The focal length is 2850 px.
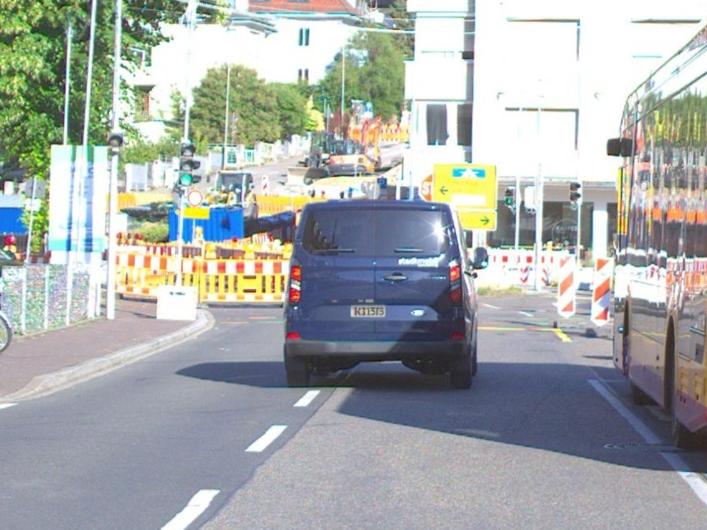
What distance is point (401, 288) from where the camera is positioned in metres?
29.0

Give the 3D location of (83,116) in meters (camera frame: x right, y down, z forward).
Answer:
(-5.97, -3.26, 63.32)

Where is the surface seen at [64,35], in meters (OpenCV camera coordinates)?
(-6.23, -4.93, 61.81)

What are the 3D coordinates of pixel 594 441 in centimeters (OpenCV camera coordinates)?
(188, 137, 2211)

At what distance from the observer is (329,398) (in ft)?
91.3

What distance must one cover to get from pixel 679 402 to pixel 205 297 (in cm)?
3028

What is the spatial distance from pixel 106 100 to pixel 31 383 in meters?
32.2

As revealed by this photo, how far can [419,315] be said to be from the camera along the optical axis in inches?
1137

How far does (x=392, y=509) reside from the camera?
1667 centimetres

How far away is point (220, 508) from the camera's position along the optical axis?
1665cm

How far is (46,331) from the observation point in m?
41.1

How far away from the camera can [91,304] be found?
45878 mm

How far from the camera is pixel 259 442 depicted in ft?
70.4

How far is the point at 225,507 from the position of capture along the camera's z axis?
16.6 meters
